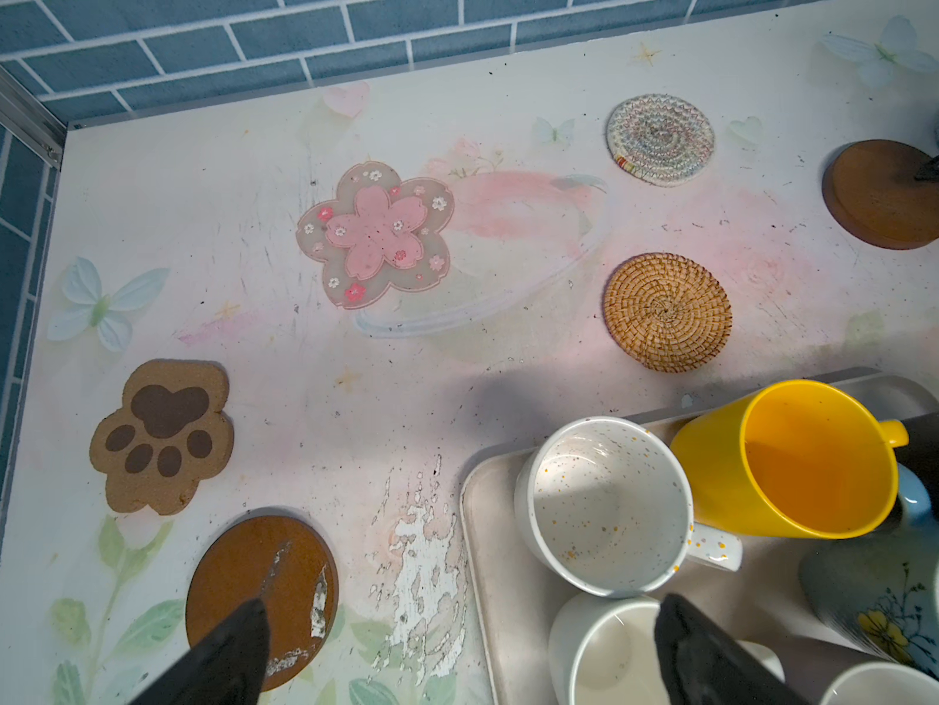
For the fingertips to be even with the tan paw coaster at <164, 442>, the arm must advance 8 inches.
With respect to the gripper tips, the lateral displacement of the rattan coaster at <668, 316> is 7 inches to the right.
The remaining forward travel before the fingers are even with the rattan coaster at <668, 316> is 10 inches.
The tan paw coaster at <164, 442> is positioned to the gripper's left.
Relative to my fingers, the light blue mug is on my right.
With respect to the fingers, the scraped brown disc at <269, 559> is located on the left.
